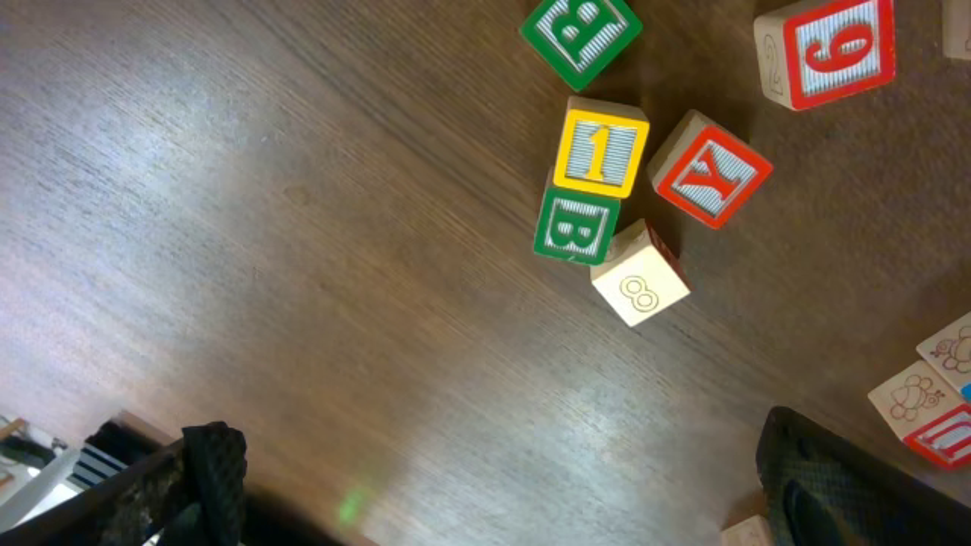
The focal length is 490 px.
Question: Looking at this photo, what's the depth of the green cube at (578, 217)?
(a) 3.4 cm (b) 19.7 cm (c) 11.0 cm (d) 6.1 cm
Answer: (b)

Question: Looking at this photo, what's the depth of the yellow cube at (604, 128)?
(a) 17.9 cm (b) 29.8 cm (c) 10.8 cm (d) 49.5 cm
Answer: (a)

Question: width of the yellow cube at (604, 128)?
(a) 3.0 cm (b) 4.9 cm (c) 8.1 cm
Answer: (a)

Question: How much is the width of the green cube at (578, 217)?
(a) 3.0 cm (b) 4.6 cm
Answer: (a)

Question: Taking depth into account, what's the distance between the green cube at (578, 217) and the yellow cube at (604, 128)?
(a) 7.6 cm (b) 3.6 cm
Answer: (b)

